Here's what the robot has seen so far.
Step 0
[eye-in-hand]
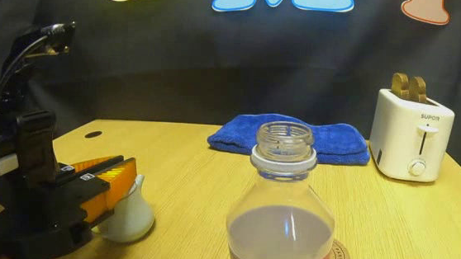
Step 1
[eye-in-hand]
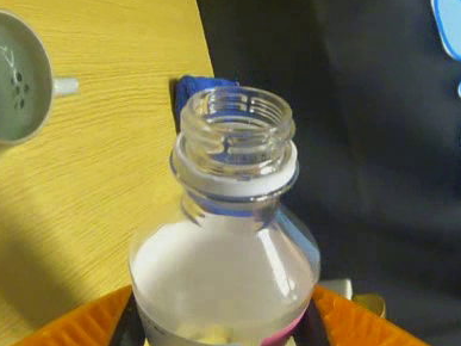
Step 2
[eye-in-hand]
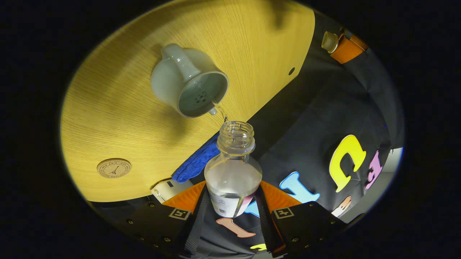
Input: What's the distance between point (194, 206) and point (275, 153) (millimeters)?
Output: about 432 mm
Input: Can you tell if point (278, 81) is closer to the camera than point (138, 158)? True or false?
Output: false
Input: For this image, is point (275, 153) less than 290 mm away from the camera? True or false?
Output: false
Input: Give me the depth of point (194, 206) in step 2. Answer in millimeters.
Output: about 82 mm
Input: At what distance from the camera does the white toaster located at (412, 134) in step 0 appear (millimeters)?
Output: about 344 mm
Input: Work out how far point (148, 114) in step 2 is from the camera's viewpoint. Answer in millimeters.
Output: about 159 mm
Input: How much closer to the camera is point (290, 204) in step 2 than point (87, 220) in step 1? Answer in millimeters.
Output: 201 mm
